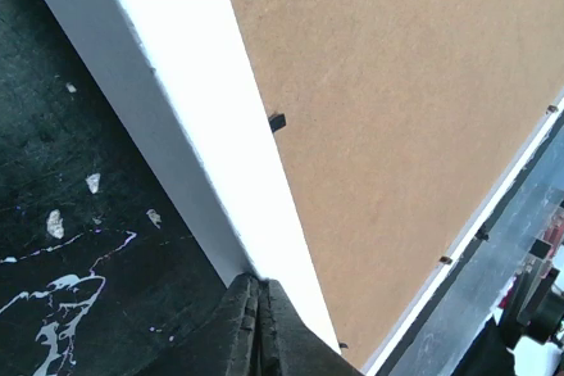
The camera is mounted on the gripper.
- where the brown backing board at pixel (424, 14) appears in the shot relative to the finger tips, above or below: above
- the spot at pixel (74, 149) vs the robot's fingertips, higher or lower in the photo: higher
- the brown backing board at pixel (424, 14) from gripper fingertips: 9 cm
